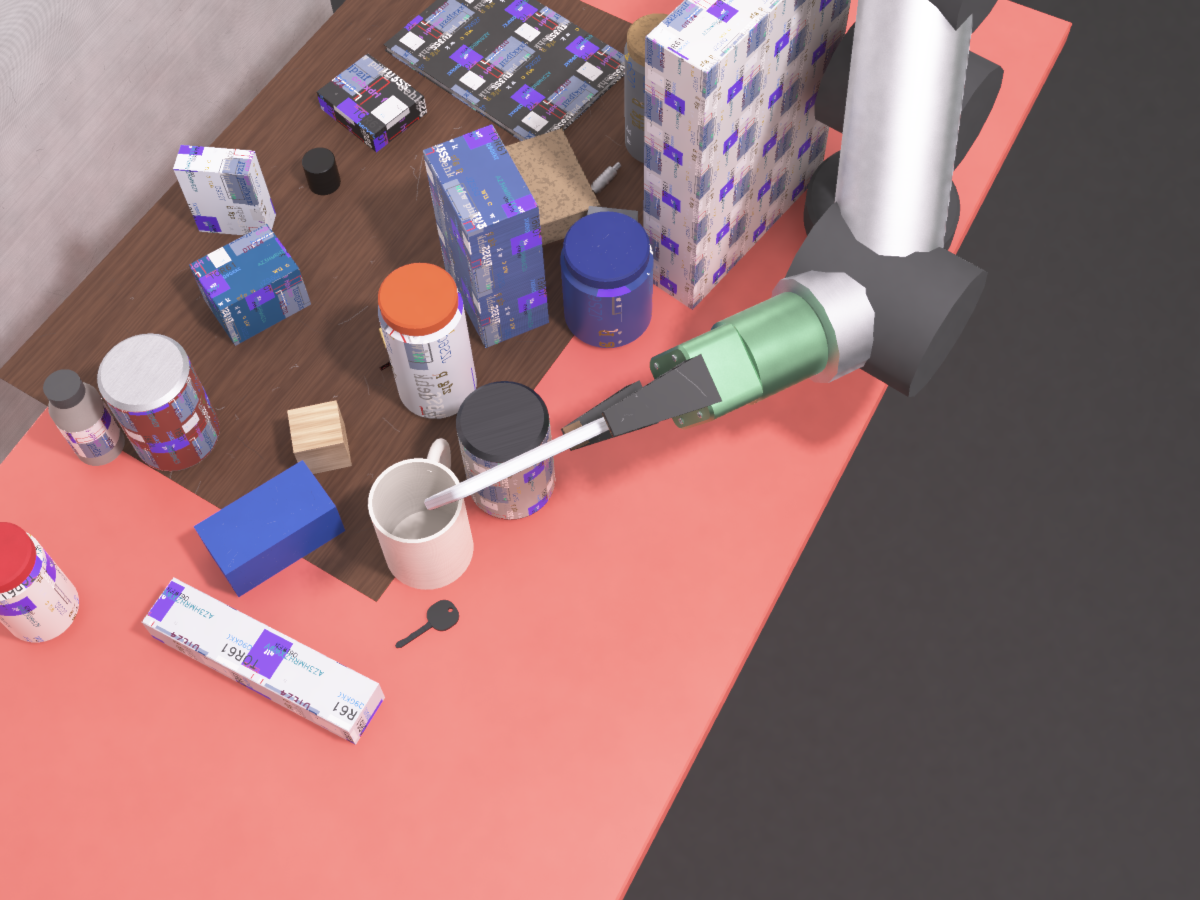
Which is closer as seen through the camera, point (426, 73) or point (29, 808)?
point (29, 808)

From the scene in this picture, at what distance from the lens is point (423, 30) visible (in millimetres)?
1519

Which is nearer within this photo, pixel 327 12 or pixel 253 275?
pixel 253 275

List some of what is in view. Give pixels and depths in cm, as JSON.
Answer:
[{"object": "jar", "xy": [427, 339], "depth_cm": 120.1}, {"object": "bottle", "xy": [83, 418], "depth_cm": 123.6}]

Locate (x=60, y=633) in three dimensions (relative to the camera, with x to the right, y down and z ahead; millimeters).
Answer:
(-436, 148, 1218)

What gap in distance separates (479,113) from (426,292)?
34.5cm

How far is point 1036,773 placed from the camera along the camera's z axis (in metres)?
2.116

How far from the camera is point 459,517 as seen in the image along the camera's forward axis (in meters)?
1.172

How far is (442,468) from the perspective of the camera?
1188 mm

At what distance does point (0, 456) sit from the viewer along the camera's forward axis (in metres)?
1.887

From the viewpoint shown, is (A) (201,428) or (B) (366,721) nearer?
(B) (366,721)

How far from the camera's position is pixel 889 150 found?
105.6 centimetres

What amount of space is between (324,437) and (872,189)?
1.628ft

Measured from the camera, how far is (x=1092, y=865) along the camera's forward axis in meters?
2.054

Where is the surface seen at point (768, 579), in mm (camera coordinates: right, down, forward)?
(138, 106, 1236)

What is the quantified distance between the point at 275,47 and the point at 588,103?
2.491 ft

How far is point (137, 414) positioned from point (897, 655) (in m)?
1.325

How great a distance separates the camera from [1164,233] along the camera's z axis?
2.554m
